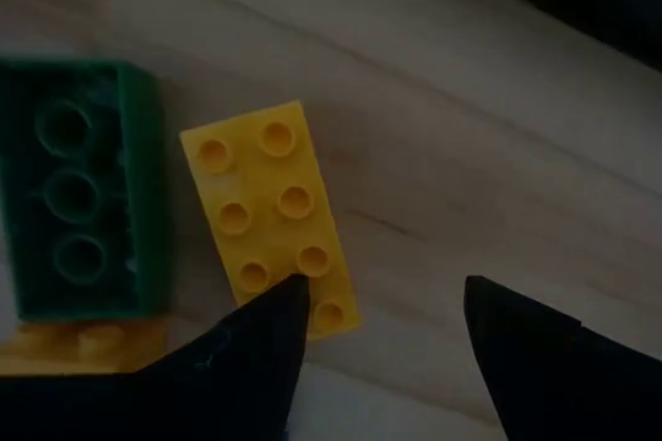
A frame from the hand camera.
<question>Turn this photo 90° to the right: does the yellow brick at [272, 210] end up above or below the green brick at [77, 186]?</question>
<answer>below</answer>
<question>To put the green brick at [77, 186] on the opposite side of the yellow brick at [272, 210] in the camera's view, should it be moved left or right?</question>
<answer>right</answer>
